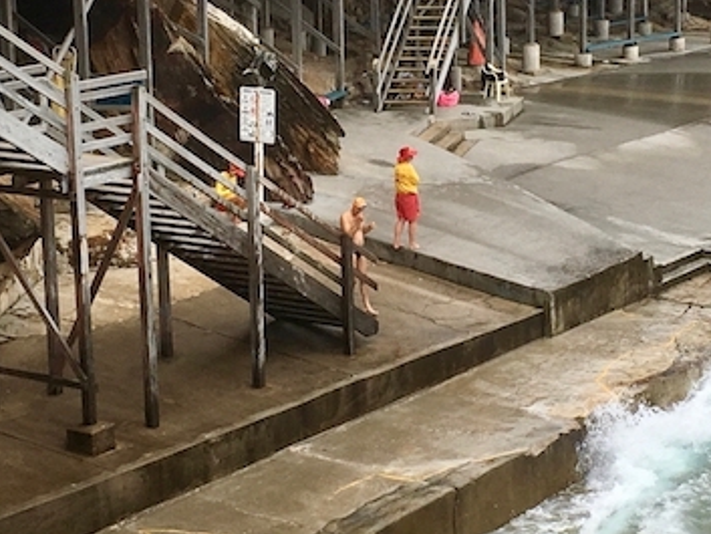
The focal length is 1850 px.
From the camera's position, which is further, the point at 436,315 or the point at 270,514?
the point at 436,315

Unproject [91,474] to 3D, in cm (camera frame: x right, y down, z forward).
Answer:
(-214, 168, 1523)

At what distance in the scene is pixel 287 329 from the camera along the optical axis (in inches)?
760

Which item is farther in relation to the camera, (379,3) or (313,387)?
(379,3)

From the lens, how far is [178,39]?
23.1 meters

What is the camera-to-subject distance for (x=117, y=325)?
18887 millimetres

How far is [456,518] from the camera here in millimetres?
15877

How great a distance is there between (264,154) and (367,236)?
6.45 ft

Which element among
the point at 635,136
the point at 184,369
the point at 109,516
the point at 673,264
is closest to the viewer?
the point at 109,516

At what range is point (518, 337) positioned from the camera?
65.7 feet

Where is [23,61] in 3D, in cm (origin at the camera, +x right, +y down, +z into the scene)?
(-383, -237, 2147)

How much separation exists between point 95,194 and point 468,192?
8567 mm

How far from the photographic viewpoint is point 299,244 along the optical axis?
68.8ft

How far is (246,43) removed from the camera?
24029mm

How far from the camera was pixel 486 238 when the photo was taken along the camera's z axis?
2239cm

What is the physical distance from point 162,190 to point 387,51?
13.5m

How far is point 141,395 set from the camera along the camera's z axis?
17.1m

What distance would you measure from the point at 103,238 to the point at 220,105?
310 centimetres

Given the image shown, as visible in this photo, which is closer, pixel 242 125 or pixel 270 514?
pixel 270 514

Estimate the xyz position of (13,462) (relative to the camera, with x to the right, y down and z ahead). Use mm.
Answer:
(-2829, 1613, 15514)

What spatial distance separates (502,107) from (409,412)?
41.9 feet

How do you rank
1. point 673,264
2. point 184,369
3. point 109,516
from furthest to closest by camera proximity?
point 673,264, point 184,369, point 109,516

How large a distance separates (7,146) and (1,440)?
99.2 inches
